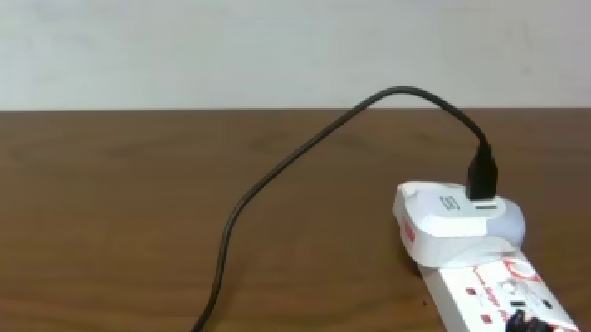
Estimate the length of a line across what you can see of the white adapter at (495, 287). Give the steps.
Physical size ≈ 6.7 cm
Endpoints: (440, 315), (534, 268)
Apparent size = sqrt((534 - 440)^2 + (315 - 268)^2) = 105 px
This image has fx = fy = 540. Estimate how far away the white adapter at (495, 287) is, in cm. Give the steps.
Depth = focal length * physical size / apparent size = 540 * 6.7 / 105 = 34.5 cm
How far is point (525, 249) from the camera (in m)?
0.386
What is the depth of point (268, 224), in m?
0.420
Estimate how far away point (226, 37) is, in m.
0.581
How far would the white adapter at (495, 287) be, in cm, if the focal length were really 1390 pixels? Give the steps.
Depth = focal length * physical size / apparent size = 1390 * 6.7 / 105 = 88.7 cm
